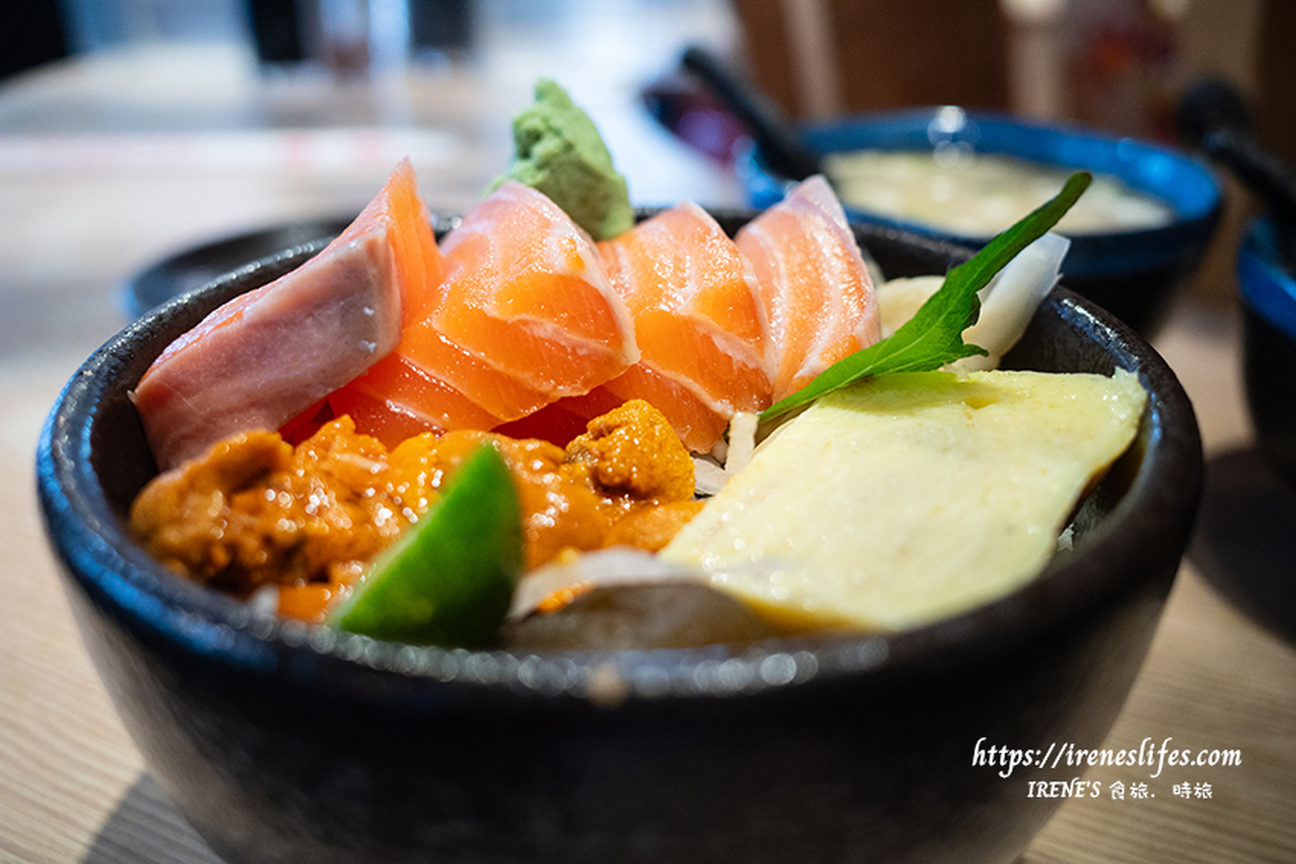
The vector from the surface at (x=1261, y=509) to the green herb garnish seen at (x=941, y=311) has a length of 133 millimeters.
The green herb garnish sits 196 millimeters from the camera.
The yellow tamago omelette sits 165 millimeters from the camera.
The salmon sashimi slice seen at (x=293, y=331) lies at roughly 188 millimeters from the camera.
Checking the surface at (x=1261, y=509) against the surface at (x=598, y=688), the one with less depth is the surface at (x=598, y=688).
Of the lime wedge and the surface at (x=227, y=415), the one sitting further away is the surface at (x=227, y=415).
